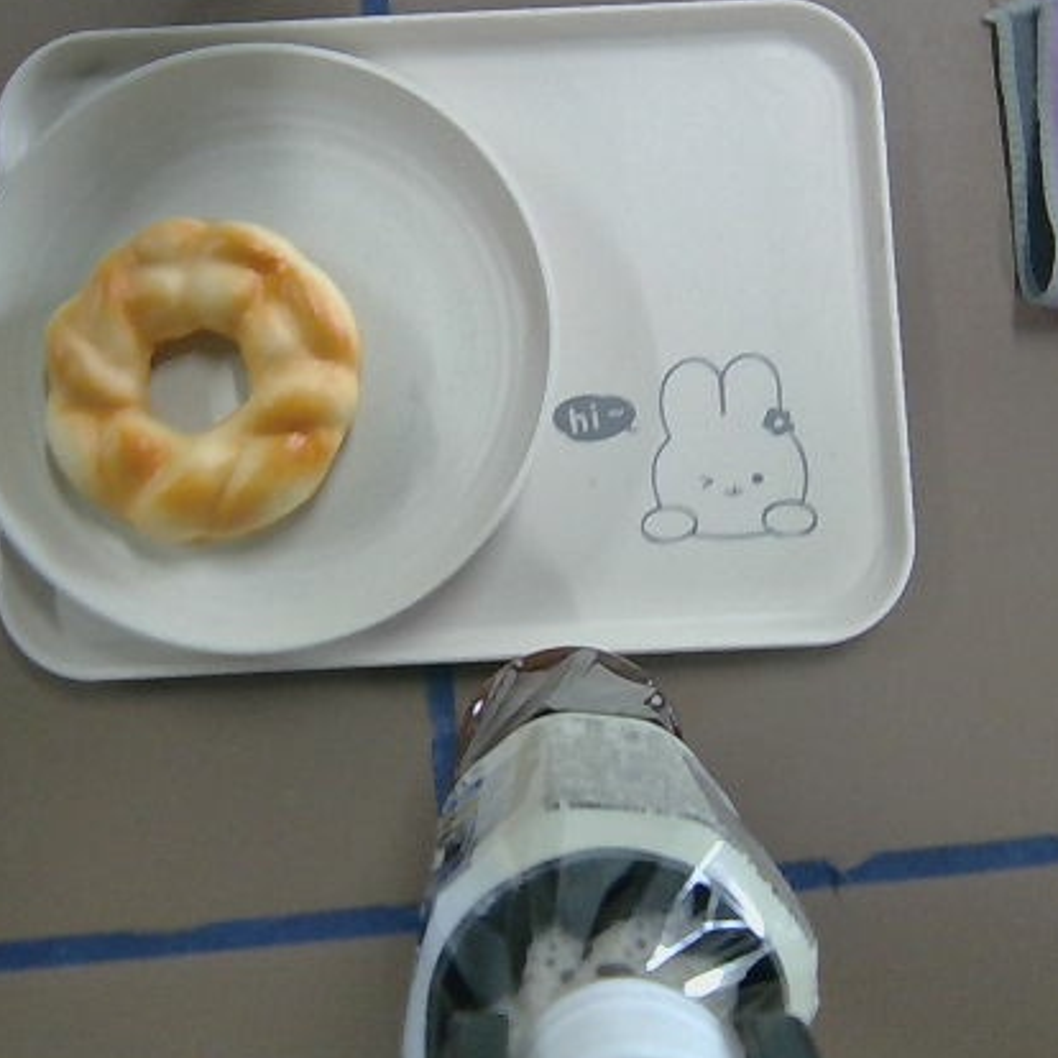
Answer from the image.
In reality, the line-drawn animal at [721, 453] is 5 cm wide.
